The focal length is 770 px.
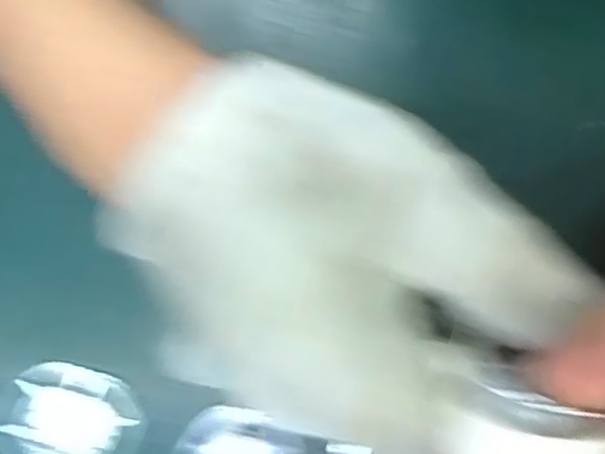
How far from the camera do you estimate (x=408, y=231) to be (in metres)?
0.172

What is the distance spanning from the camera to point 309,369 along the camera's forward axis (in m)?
0.177

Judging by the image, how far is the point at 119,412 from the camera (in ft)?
0.953

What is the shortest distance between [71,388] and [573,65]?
23.6 cm

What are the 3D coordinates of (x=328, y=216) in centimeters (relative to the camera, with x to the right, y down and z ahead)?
(0.6, -0.2, 17.2)

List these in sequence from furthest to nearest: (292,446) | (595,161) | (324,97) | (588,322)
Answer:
(595,161) > (292,446) > (324,97) > (588,322)

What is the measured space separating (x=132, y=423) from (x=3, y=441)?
0.144 feet

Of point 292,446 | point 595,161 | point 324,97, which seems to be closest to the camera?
point 324,97

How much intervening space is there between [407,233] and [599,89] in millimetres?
185

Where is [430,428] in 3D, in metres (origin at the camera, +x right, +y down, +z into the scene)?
(0.028, 0.044, 0.168)

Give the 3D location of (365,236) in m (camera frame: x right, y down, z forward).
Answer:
(0.014, 0.002, 0.172)

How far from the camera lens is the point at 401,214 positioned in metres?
0.172

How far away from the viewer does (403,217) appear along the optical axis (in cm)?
17.2

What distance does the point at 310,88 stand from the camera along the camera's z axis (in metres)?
0.181

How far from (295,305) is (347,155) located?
0.117 feet

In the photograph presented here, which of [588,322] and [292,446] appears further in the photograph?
[292,446]

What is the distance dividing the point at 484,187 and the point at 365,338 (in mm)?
44

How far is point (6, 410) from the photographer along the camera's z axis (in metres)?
0.291

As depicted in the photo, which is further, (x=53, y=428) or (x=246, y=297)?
(x=53, y=428)

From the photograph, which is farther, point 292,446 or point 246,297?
point 292,446

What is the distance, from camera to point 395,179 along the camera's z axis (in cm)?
17.2

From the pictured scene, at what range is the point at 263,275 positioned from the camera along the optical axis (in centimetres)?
18.0
